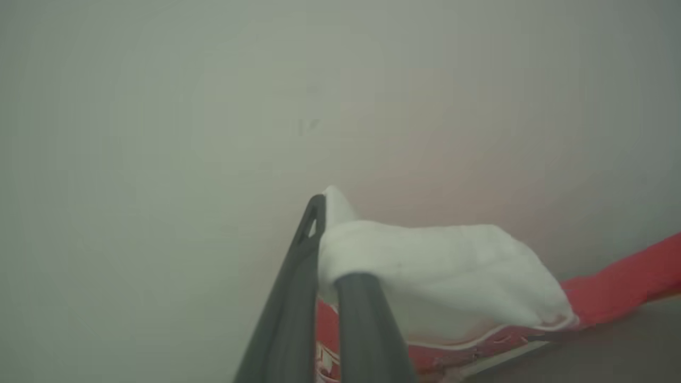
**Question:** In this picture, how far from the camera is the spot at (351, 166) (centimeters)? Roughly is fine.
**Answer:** 29 cm.

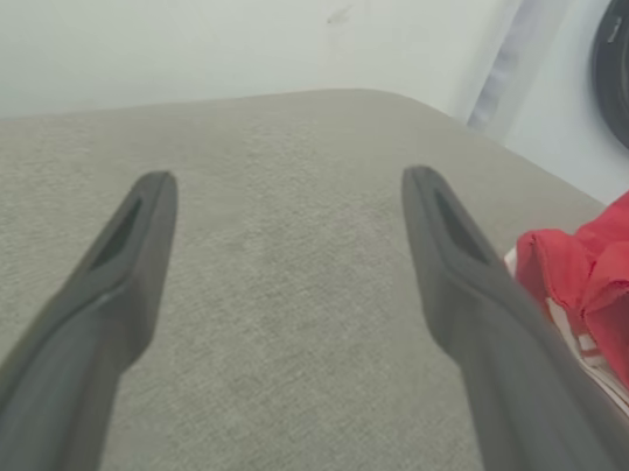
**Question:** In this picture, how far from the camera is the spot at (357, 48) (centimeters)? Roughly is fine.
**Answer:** 84 cm.

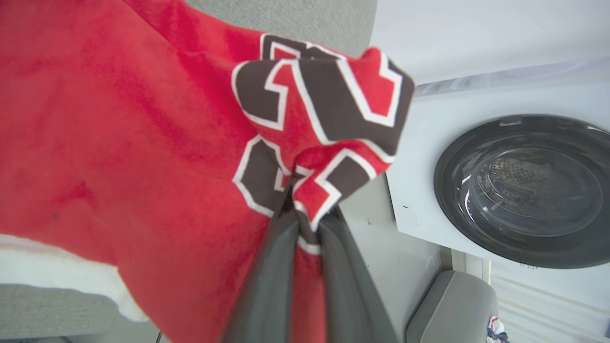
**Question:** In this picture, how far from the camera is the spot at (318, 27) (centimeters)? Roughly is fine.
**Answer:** 22 cm.

